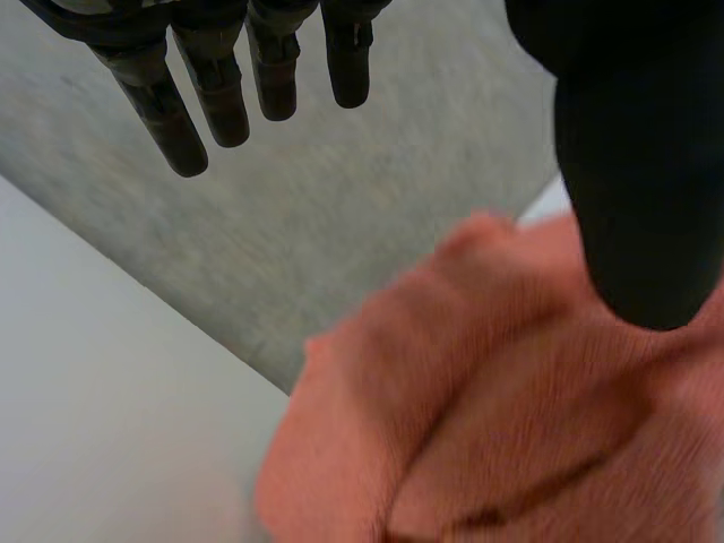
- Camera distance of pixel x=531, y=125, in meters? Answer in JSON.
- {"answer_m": 0.528}
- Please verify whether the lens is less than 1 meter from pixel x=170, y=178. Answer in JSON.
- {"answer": true}
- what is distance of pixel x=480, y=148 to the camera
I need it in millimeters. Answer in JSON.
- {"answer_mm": 524}
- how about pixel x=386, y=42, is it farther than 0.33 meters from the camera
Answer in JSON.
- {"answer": true}
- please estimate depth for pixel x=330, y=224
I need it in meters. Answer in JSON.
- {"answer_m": 0.517}
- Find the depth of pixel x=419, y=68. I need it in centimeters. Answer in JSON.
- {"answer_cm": 49.8}
